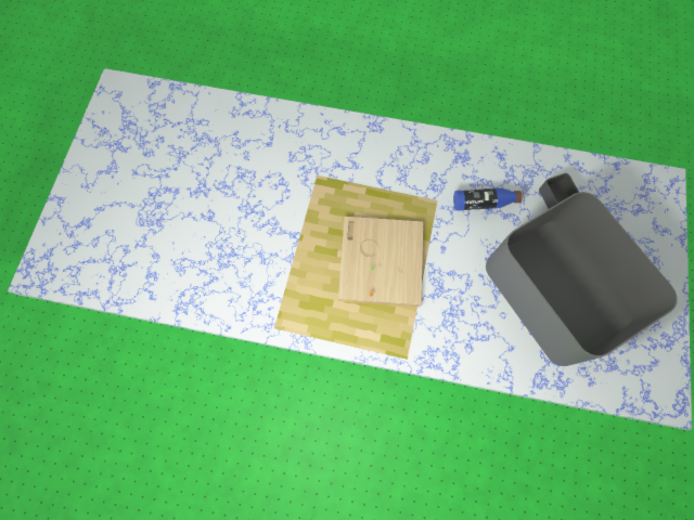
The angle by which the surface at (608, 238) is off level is 90 deg.
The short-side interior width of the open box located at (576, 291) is 23.1 cm.
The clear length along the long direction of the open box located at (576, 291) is 29.1 cm.
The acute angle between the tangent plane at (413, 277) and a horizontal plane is 0 deg.
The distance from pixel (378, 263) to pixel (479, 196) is 28.8 cm.
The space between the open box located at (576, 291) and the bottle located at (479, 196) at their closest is 6.9 cm.
